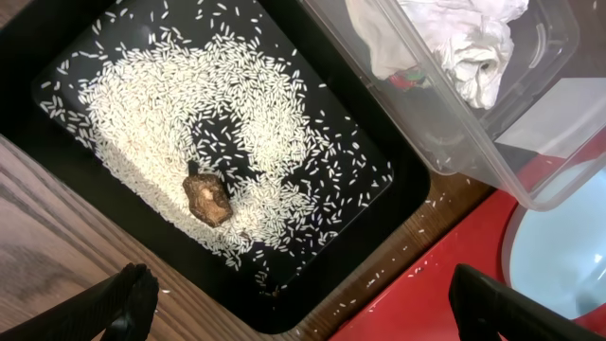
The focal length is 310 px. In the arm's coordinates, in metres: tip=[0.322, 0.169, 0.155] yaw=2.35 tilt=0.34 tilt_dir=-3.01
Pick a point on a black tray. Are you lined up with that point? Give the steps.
Black tray: at (380, 218)
Where the gripper would land: (260, 175)
Error right in the image ≈ 0.100 m
Error up in the image ≈ -0.037 m
Image right, in the arm's axes = (cos(yaw), sin(yaw)) = (cos(2.35), sin(2.35)) = (-0.703, 0.711)
Image up, in the arm's axes = (-sin(yaw), cos(yaw)) = (-0.711, -0.703)
Move = error right · image right + error up · image up = 0.100 · (-0.703, 0.711) + (-0.037) · (-0.711, -0.703) = (-0.044, 0.097) m
Target = tip + move = (0.322, 0.169) + (-0.044, 0.097) = (0.278, 0.266) m
Length of the move = √((-0.044)² + 0.097²) = 0.107 m
Lined up (within 0.02 m)? 0.107 ≥ 0.02, so no
